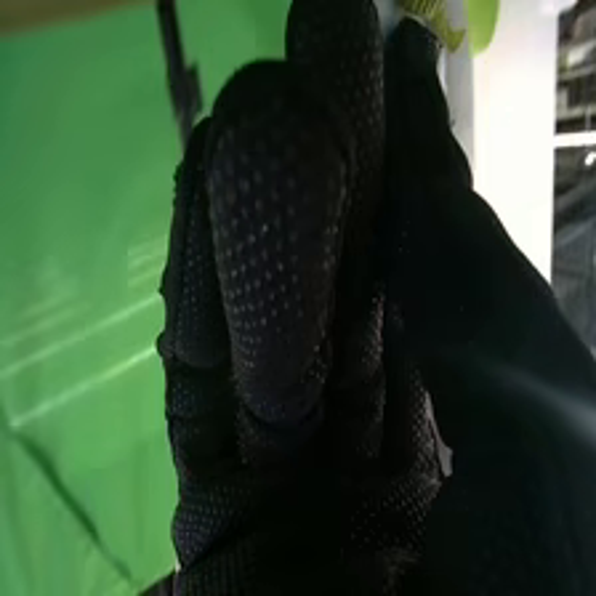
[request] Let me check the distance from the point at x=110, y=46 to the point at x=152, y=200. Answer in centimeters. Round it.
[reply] 30 centimeters
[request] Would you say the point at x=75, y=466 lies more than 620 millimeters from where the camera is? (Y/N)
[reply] Y
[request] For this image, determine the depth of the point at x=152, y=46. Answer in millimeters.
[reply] 1001 millimeters
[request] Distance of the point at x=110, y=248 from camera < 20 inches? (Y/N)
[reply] N
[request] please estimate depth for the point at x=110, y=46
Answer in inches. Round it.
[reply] 38 inches
